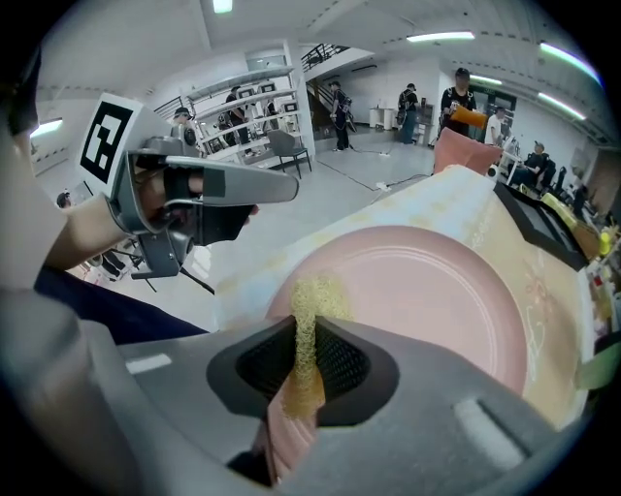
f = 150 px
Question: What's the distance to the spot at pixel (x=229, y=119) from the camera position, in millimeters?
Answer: Around 2072mm

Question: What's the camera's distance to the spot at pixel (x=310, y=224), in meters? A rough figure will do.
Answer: Around 1.49m

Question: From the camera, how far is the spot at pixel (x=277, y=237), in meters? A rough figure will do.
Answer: Around 1.43m

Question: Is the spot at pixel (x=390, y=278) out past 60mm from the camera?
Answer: Yes

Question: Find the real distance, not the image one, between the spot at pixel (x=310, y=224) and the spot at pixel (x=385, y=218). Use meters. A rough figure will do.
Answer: Around 1.28m

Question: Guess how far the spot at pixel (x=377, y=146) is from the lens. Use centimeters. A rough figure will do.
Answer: Around 314cm

